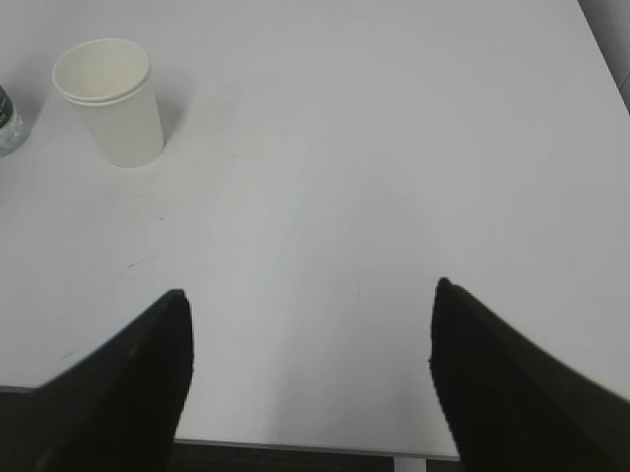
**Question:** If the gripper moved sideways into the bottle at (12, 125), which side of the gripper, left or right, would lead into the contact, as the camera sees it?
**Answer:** left

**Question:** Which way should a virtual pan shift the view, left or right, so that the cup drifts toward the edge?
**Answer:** right

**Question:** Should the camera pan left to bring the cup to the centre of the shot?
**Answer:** yes

